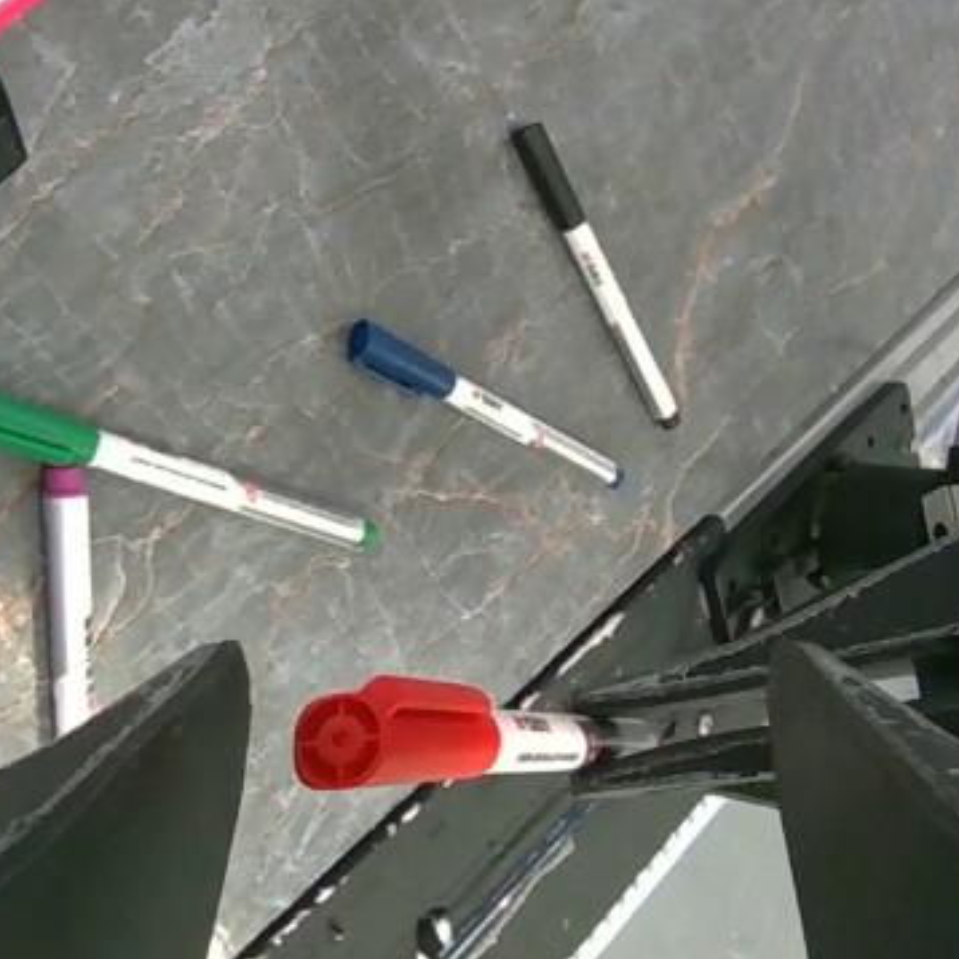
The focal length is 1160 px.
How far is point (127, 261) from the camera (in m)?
0.312
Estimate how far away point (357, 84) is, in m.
0.361
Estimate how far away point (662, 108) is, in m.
0.471
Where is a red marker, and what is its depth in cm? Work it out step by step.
Location: (405, 732)
Opposite edges: (462, 686), (469, 777)
Size in the image = sqrt((469 - 462)**2 + (777 - 686)**2) = 91 px
Real size ~ 1.3 cm
Distance = focal length * real size / size in the image = 1160 * 1.3 / 91 = 16.6 cm
